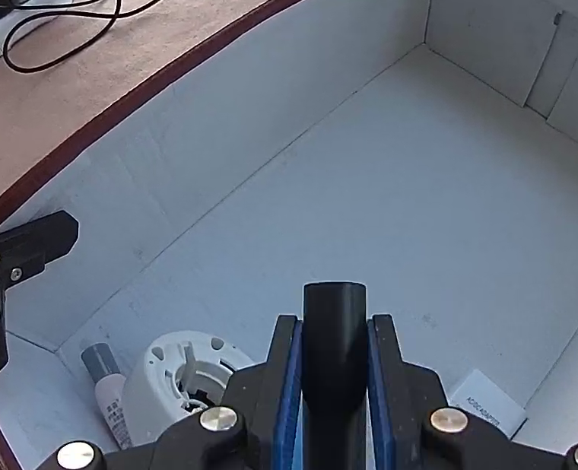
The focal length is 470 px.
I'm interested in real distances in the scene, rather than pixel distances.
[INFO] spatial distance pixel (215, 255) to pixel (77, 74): 19.9 cm
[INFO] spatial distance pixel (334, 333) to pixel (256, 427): 3.8 cm
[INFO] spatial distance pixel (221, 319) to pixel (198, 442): 14.9 cm
